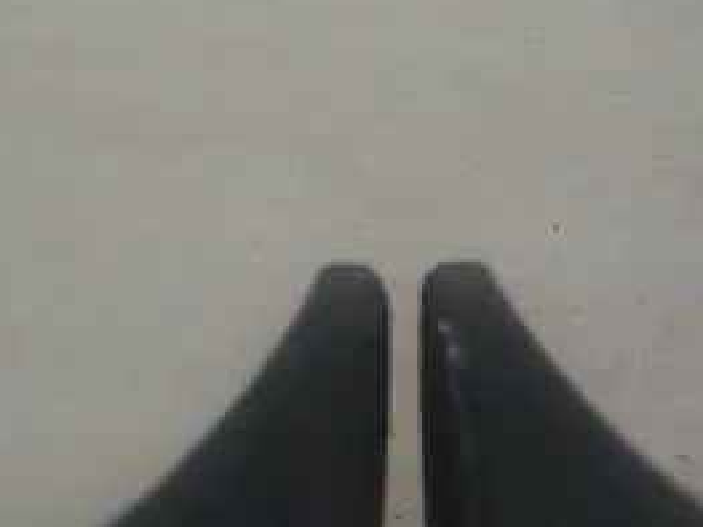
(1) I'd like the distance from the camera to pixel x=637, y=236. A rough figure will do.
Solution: 38cm.
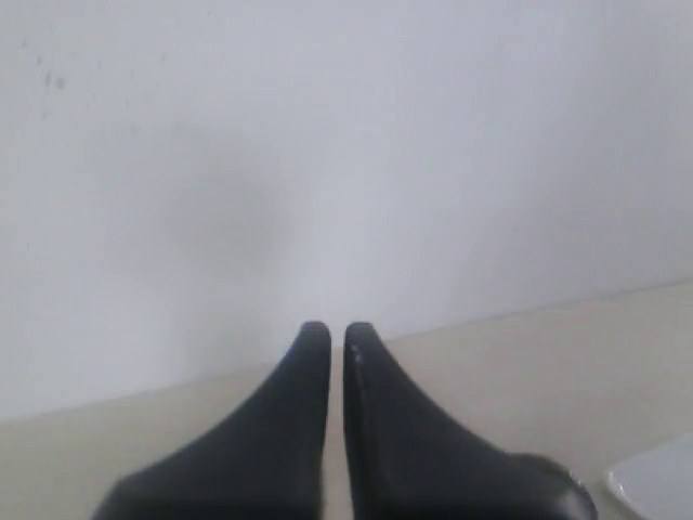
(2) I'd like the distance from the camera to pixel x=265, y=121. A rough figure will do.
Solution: 54cm.
